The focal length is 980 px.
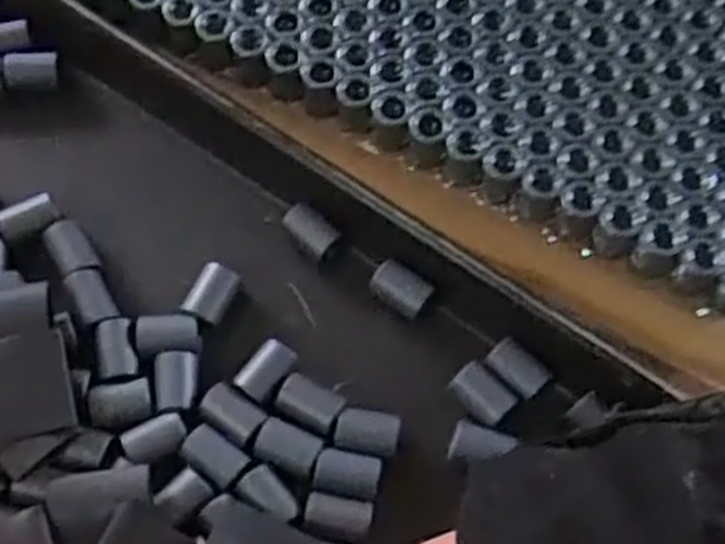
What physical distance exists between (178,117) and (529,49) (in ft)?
0.423

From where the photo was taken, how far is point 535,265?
342mm

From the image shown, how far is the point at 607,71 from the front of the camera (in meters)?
0.346

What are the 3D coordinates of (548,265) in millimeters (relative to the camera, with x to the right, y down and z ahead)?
(65, -2, 341)

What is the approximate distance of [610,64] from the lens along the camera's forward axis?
0.347 m

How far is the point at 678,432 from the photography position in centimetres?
24.6

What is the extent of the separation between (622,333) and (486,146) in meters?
0.078

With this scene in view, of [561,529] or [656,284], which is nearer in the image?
[561,529]

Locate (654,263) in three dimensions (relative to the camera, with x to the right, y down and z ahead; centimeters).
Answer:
(9.7, -0.3, 32.9)

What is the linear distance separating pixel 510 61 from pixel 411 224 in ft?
0.236

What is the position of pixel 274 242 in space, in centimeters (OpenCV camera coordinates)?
(-3.1, -1.0, 34.5)

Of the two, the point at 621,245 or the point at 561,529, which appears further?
the point at 621,245

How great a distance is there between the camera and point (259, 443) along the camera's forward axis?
0.308 meters

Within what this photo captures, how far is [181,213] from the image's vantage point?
1.145ft

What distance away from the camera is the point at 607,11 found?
1.166 ft

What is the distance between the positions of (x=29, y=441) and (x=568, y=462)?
0.163 meters

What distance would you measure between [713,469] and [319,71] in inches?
7.55

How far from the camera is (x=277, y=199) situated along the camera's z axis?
34.9 cm

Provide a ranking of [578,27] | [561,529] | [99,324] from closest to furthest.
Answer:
[561,529]
[99,324]
[578,27]

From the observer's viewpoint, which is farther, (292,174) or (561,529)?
(292,174)

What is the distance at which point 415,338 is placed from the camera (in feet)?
1.090

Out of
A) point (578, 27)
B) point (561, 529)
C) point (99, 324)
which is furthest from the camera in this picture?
point (578, 27)

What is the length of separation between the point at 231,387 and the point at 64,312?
61mm
